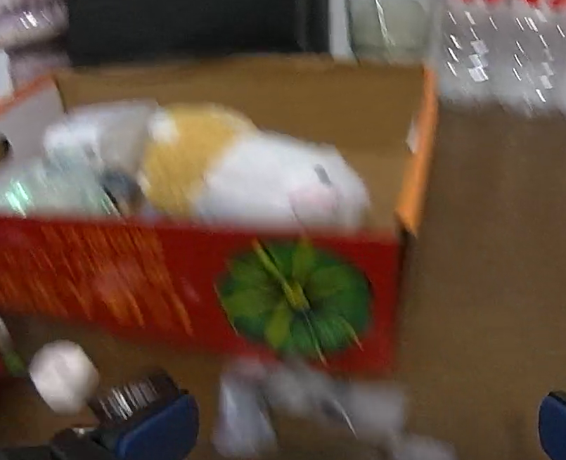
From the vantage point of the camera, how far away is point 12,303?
24.5 centimetres

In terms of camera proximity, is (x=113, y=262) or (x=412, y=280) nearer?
(x=113, y=262)

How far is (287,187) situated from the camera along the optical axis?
247mm

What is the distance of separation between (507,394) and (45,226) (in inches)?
7.92

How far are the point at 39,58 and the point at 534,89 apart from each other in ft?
1.739

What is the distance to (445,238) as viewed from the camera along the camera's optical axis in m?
0.288

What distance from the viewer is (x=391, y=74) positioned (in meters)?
0.353

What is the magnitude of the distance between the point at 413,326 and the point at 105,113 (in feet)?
0.925

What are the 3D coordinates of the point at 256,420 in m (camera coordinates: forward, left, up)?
(0.182, 0.011, -0.069)

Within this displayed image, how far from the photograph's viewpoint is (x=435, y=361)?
0.210 metres

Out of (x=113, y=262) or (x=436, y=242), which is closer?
(x=113, y=262)

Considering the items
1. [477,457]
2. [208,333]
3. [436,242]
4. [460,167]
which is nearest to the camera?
[477,457]

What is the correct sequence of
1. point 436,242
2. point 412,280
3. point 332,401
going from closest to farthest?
1. point 332,401
2. point 412,280
3. point 436,242

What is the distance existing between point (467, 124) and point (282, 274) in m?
0.319

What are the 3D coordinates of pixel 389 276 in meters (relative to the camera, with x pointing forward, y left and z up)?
(0.172, -0.035, -0.016)

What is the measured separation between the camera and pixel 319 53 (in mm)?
486

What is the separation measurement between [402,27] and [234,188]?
0.952ft

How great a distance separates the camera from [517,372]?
7.82 inches

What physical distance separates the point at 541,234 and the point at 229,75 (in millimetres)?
250

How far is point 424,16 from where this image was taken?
446mm

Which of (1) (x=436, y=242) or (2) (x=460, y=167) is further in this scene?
(2) (x=460, y=167)

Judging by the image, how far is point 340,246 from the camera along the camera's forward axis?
170 mm

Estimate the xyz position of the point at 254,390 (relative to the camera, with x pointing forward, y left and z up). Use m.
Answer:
(0.196, 0.012, -0.061)
